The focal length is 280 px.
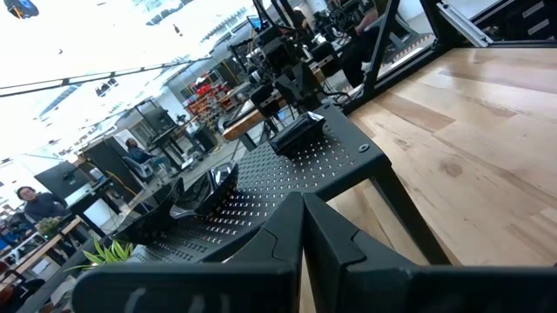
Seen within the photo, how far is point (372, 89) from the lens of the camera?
715 mm

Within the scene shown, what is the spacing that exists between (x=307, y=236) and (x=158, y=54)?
471.2 centimetres

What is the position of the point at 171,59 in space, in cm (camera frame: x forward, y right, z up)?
(419.9, -163.0, 149.2)

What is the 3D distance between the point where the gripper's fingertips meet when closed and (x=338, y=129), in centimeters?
19.1

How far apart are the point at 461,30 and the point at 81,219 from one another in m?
3.91

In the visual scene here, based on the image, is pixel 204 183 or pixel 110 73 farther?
pixel 110 73

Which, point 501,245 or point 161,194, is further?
point 161,194

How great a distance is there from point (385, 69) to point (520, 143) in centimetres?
49.6

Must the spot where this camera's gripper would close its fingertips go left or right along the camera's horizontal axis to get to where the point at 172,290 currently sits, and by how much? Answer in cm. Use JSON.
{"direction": "left", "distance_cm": 2.4}

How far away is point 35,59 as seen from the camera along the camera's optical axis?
3.50 metres

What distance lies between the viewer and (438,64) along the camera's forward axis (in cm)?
64.8

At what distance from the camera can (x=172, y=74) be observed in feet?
14.07

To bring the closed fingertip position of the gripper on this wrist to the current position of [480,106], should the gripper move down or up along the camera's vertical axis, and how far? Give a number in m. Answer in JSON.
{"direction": "up", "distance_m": 0.097}

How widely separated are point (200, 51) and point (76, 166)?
231.0 centimetres

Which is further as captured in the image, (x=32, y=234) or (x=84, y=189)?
(x=84, y=189)

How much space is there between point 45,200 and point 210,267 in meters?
4.18

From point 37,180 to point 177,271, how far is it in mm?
4241

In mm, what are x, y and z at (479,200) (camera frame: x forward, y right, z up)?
(284, 203, -42)

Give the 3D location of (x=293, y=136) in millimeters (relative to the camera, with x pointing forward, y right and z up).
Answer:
(312, 14, 25)

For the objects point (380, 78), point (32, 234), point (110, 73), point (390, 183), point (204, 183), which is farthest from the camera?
point (110, 73)

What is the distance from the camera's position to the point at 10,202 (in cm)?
310.1

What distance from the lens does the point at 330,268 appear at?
0.227 ft

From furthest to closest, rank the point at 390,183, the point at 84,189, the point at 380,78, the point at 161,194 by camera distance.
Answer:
the point at 84,189 → the point at 380,78 → the point at 161,194 → the point at 390,183

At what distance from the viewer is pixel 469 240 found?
0.26 meters

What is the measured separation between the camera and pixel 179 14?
13.141ft

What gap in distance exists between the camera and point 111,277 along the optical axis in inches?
1.34

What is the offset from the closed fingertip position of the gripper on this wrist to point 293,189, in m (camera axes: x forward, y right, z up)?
(0.130, 0.001, -0.006)
